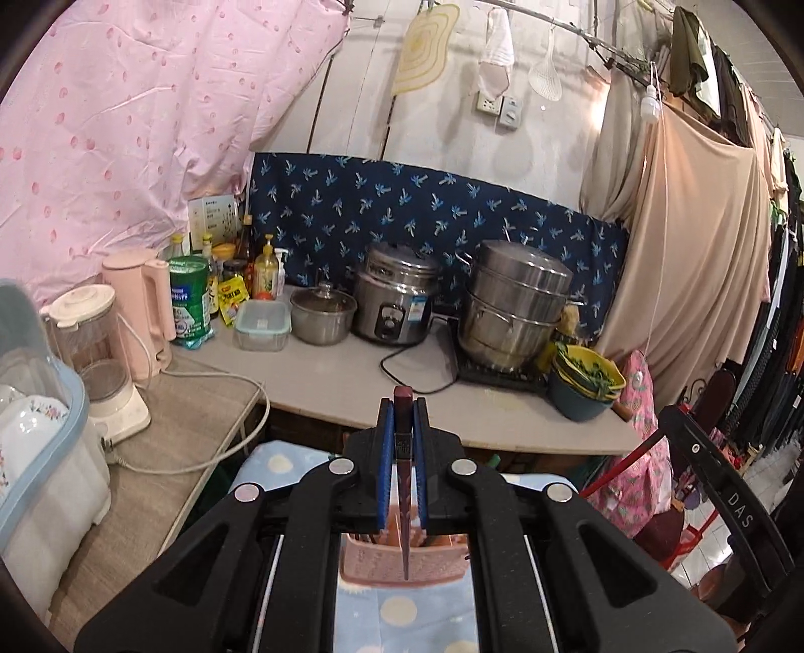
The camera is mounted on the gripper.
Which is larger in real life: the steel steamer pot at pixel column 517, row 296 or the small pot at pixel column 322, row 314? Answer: steel steamer pot
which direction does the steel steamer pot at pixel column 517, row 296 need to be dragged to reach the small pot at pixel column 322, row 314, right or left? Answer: left
